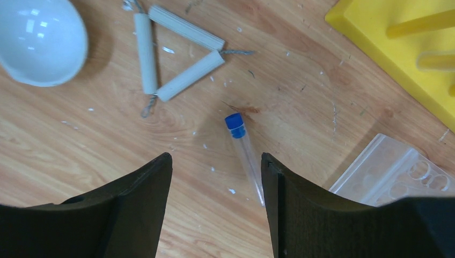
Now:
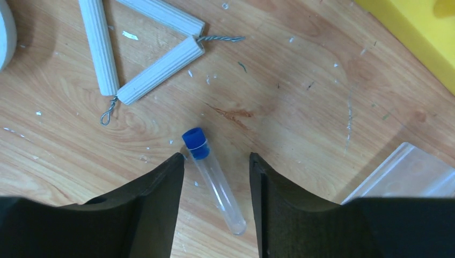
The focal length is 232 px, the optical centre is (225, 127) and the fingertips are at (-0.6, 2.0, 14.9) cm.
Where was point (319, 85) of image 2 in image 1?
[310, 88]
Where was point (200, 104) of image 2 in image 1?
[218, 102]
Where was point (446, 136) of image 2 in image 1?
[410, 128]
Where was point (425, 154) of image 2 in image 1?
[394, 142]
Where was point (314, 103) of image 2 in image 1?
[306, 102]
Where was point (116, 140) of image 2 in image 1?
[150, 131]
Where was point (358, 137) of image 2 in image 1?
[342, 129]
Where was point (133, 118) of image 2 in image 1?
[166, 113]
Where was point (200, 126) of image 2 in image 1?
[218, 119]
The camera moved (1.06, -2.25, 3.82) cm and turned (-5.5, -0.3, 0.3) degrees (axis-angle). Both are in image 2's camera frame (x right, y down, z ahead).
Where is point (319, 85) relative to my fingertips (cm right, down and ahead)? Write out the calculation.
Same point in image 1: (310, 88)
Lens distortion: small
With the camera's turn undone = (310, 88) rotated by (5.5, 0.3, -0.3) degrees = (313, 64)
Parallax in y = 64 - 85 = -21 px
Pixels from centre = 64 - 127 = -63 px
Depth = (focal length × move down - pixels from centre × move ahead) / parallax = (232 × (-2.25) - (-63) × 3.82) / (-21) = (-522 - (-240.66)) / (-21) = -281.34 / (-21) = 13.4 cm
Right of the camera = (x - centre x) × depth / focal length = (319 - 225) × 13.4 / 232 = 5.4 cm
Down from the camera = (y - centre y) × depth / focal length = (85 - 127) × 13.4 / 232 = -2.4 cm
From the fingertips = (right, down, depth) - fingertips = (5.4, -2.4, 13.4) - (-0.6, 2.0, 14.9) = (6.0, -4.4, -1.5) cm
Between the fingers? no
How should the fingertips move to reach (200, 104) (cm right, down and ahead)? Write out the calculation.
Same point in image 1: (218, 102)
Lens distortion: small
With the camera's turn undone = (218, 102) rotated by (5.5, 0.3, -0.3) degrees = (219, 79)
Parallax in y = 79 - 104 = -25 px
Pixels from centre = 79 - 127 = -48 px
Depth = (focal length × move down - pixels from centre × move ahead) / parallax = (232 × (-2.25) - (-48) × 3.82) / (-25) = (-522 - (-183.36)) / (-25) = -338.64 / (-25) = 13.5 cm
Right of the camera = (x - centre x) × depth / focal length = (200 - 225) × 13.5 / 232 = -1.5 cm
Down from the camera = (y - centre y) × depth / focal length = (104 - 127) × 13.5 / 232 = -1.3 cm
From the fingertips = (right, down, depth) - fingertips = (-1.5, -1.3, 13.5) - (-0.6, 2.0, 14.9) = (-0.9, -3.3, -1.4) cm
Between the fingers? no
